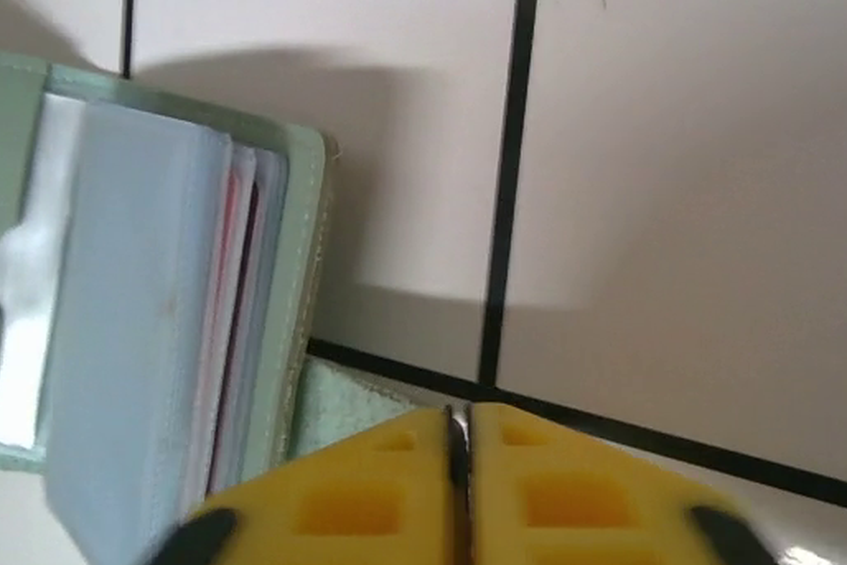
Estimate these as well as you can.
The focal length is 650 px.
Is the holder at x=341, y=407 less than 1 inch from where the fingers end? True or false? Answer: false
